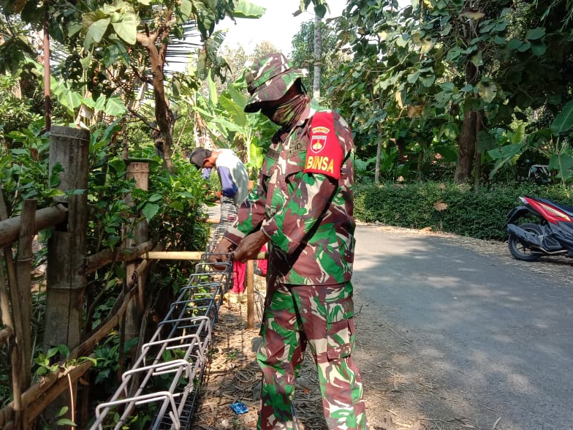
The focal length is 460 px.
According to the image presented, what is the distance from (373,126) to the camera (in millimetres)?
10978

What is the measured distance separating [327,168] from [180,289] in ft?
5.89

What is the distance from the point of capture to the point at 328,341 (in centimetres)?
211

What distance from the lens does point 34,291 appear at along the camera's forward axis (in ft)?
8.59

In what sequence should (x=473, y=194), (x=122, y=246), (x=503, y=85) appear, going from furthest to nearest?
(x=473, y=194)
(x=503, y=85)
(x=122, y=246)

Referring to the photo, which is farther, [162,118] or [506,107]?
[506,107]

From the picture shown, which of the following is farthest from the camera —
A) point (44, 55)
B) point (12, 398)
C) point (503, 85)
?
point (503, 85)

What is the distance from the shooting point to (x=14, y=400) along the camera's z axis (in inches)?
59.4

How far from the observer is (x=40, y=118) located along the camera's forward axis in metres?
2.98

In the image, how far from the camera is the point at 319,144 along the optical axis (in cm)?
201

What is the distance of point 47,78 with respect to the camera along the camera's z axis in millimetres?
3178

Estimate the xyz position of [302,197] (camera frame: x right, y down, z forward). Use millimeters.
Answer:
(72, -76, 2018)

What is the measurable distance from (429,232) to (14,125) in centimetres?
787

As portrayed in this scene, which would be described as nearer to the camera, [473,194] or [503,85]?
[503,85]

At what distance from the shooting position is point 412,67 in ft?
24.7

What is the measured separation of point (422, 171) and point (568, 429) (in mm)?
12790

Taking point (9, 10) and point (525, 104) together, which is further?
point (525, 104)

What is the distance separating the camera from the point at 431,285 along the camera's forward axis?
5604 mm

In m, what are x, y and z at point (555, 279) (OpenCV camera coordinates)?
(3.43, 0.82, 5.88)

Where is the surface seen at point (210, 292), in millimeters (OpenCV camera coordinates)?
(-536, 546, 3213)

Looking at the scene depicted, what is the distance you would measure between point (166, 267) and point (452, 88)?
551cm

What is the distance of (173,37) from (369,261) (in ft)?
14.2

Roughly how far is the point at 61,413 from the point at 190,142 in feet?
56.9
